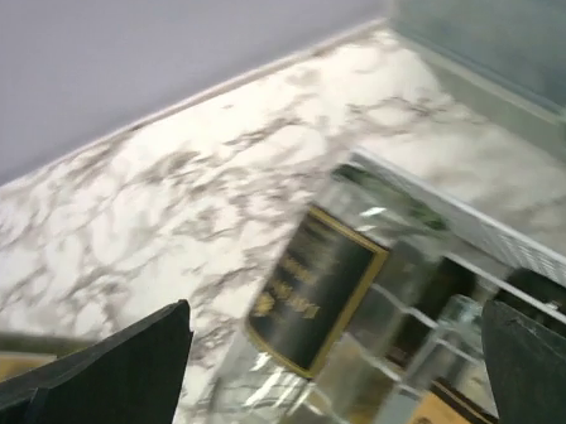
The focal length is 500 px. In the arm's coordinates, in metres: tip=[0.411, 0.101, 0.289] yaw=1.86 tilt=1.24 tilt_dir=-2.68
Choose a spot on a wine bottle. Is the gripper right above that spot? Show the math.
Wine bottle: at (356, 264)
Going straight down, the gripper lands at: (442, 353)
Gap right in the picture: about -0.034 m
Gap up in the picture: about 0.044 m
Picture right, in the arm's axes = (cos(yaw), sin(yaw)) = (cos(1.86), sin(1.86)) = (-0.285, 0.958)
Picture up, in the arm's axes = (-sin(yaw), cos(yaw)) = (-0.958, -0.285)
Move = gap right * picture right + gap up * picture up = -0.034 * (-0.285, 0.958) + 0.044 * (-0.958, -0.285) = (-0.032, -0.045) m
New position = tip + move = (0.411, 0.101) + (-0.032, -0.045) = (0.379, 0.056) m
Distance to move = sqrt((-0.032)^2 + (-0.045)^2) = 0.055 m
Lined up (within 0.02 m)? 0.055 >= 0.02, so no
